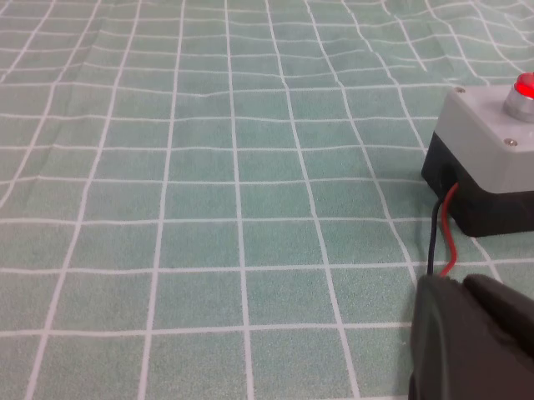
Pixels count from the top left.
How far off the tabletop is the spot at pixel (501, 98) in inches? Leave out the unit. 2.5
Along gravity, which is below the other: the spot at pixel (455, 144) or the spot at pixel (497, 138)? spot at pixel (455, 144)
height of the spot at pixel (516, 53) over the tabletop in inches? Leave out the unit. 0.0
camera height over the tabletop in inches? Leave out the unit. 8.5
